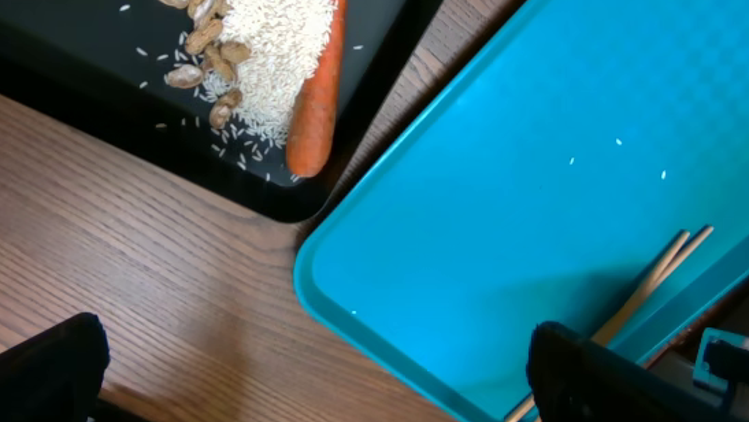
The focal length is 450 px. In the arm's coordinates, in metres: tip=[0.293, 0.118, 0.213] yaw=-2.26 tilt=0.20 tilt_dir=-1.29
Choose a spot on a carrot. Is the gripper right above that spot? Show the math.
Carrot: pixel (312, 122)
Going straight down, the gripper lands at: (282, 141)
Offset right in the image ≈ 0.018 m
Offset up in the image ≈ 0.015 m
Image right, in the arm's axes = (cos(yaw), sin(yaw)) = (cos(-2.26), sin(-2.26)) = (-0.636, -0.772)
Image up, in the arm's axes = (-sin(yaw), cos(yaw)) = (0.772, -0.636)
Move = offset right * image right + offset up * image up = 0.018 * (-0.636, -0.772) + 0.015 * (0.772, -0.636) = (0.000, -0.023) m
New position = tip + move = (0.293, 0.118) + (0.000, -0.023) = (0.293, 0.095) m
Length of the move = sqrt(0.000^2 + (-0.023)^2) = 0.023 m
Lined up (within 0.02 m)? 0.023 >= 0.02, so no
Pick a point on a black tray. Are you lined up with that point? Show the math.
Black tray: pixel (54, 56)
Going straight down, the gripper lands at: (282, 141)
Offset right in the image ≈ -0.140 m
Offset up in the image ≈ 0.052 m
Image right, in the arm's axes = (cos(yaw), sin(yaw)) = (cos(-2.26), sin(-2.26)) = (-0.636, -0.772)
Image up, in the arm's axes = (-sin(yaw), cos(yaw)) = (0.772, -0.636)
Move = offset right * image right + offset up * image up = -0.140 * (-0.636, -0.772) + 0.052 * (0.772, -0.636) = (0.129, 0.075) m
New position = tip + move = (0.293, 0.118) + (0.129, 0.075) = (0.422, 0.193) m
Length of the move = sqrt(0.129^2 + 0.075^2) = 0.149 m
Lined up (within 0.02 m)? 0.149 >= 0.02, so no
